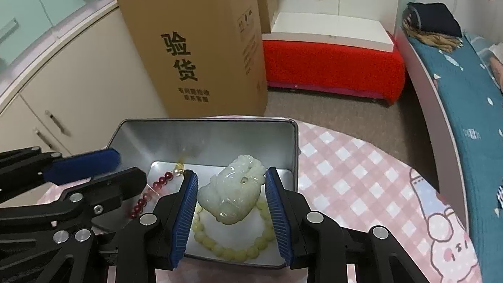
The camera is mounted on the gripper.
Input: Is the jade pendant at (233, 191) too big across to fit between gripper fingers set to 6 cm? (Y/N)
Output: N
Input: In this photo, which way must the jade pendant at (233, 191) travel vertically to reach the metal tin at (218, 136): up or down?
Output: up
